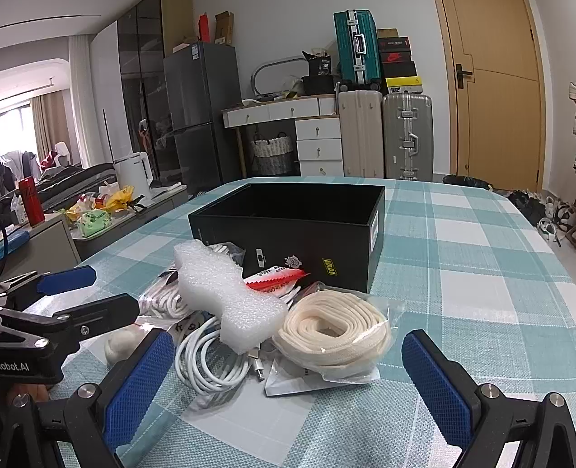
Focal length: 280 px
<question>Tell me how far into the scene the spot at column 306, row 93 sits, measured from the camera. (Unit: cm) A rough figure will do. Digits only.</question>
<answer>190</answer>
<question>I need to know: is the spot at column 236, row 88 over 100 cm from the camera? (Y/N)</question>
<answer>Y.</answer>
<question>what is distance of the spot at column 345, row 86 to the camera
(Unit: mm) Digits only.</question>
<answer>1748</answer>
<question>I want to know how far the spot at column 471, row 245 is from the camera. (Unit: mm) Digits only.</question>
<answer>294</answer>
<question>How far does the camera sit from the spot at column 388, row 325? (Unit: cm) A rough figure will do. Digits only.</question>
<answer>15</answer>
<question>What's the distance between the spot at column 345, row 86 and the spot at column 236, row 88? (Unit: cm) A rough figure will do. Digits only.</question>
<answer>115</answer>
